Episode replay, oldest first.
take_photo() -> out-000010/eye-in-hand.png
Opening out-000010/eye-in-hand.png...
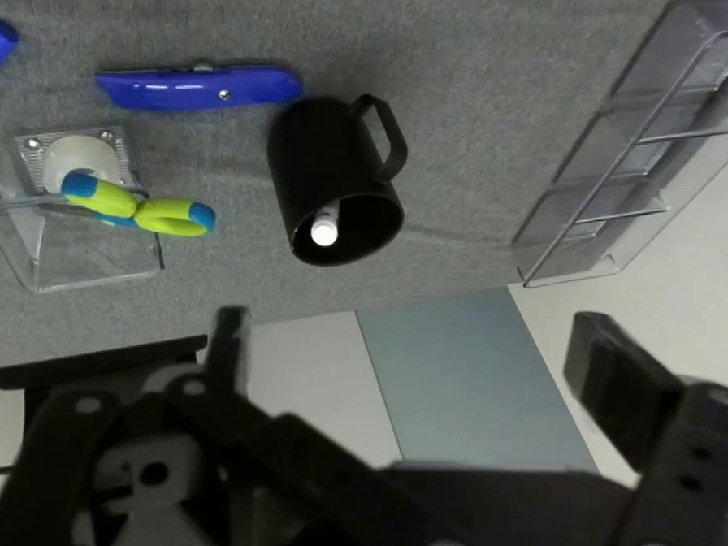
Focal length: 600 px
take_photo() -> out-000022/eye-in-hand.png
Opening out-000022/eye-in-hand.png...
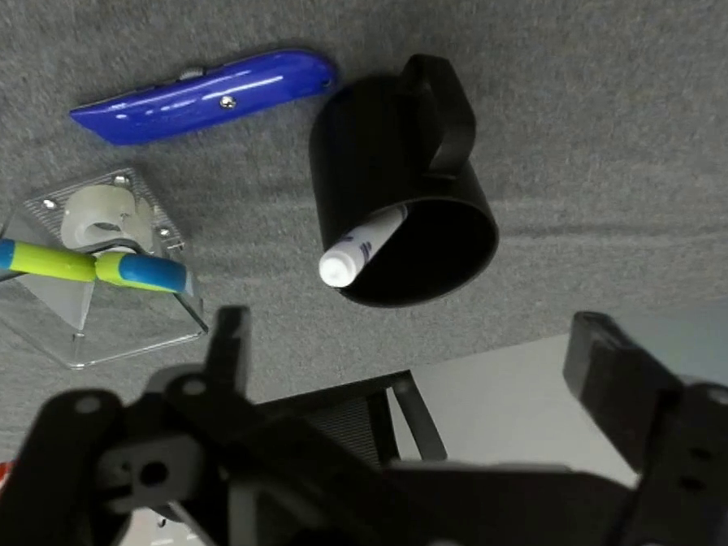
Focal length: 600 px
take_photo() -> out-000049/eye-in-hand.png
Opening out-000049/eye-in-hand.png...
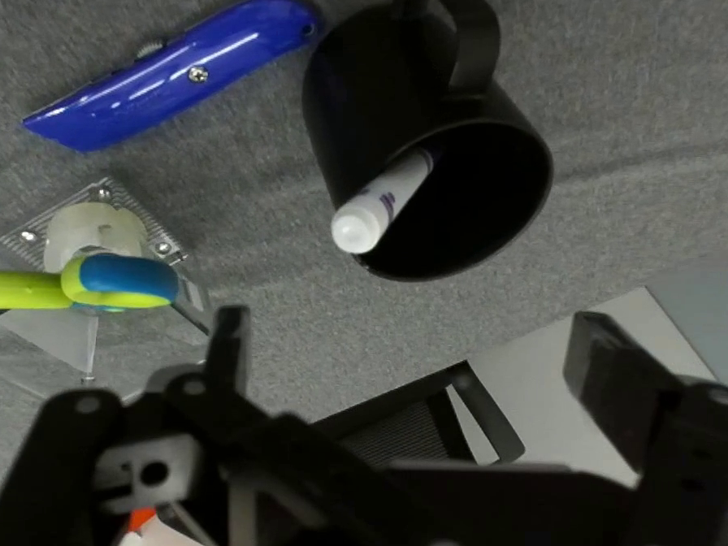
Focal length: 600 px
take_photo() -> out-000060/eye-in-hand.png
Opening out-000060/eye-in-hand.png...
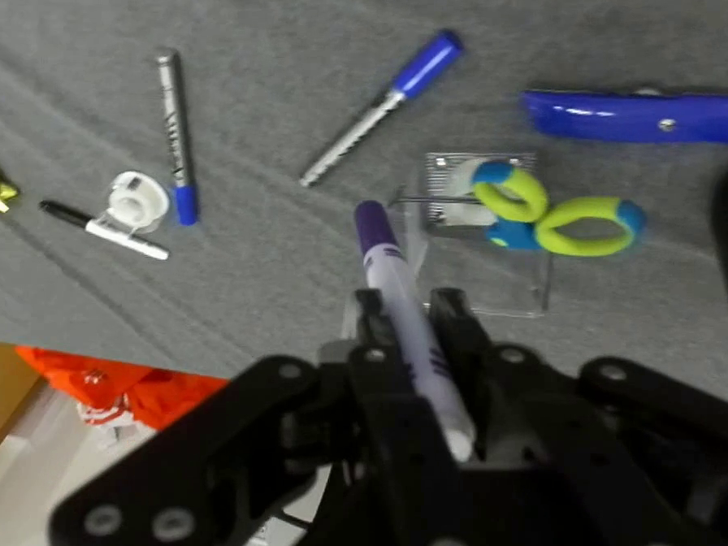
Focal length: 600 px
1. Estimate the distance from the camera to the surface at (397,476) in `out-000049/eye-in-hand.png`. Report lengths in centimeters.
Around 9.6 cm
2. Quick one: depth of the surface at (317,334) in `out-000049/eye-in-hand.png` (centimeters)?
Around 47.7 cm
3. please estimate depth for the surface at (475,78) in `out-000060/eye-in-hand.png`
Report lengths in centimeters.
Around 40.5 cm
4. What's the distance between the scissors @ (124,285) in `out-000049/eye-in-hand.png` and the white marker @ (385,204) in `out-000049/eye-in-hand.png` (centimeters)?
Around 8.7 cm
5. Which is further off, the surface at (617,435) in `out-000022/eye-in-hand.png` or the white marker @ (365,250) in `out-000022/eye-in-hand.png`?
The white marker @ (365,250) in `out-000022/eye-in-hand.png`
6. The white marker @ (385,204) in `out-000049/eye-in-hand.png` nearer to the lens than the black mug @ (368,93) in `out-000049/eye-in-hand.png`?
Yes
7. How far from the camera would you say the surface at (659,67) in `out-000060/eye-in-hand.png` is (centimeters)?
Around 37.7 cm
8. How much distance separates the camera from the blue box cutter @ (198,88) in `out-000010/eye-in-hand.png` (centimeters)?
Around 39.5 cm
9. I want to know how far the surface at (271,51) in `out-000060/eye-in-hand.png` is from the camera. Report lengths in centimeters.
Around 42.1 cm
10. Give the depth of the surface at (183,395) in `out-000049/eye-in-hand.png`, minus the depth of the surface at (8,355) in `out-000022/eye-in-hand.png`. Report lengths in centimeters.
-38.3 cm
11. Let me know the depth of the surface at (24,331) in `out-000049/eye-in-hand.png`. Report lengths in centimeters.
Around 31.1 cm
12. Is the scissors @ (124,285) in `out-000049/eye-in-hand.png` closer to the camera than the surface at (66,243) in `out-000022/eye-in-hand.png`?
Yes
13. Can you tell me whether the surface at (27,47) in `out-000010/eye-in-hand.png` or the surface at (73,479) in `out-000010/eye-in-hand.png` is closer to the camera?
The surface at (73,479) in `out-000010/eye-in-hand.png`
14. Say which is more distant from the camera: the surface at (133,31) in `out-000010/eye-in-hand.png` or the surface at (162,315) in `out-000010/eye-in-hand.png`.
The surface at (162,315) in `out-000010/eye-in-hand.png`
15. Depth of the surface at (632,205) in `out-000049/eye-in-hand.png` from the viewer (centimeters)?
Around 45.6 cm
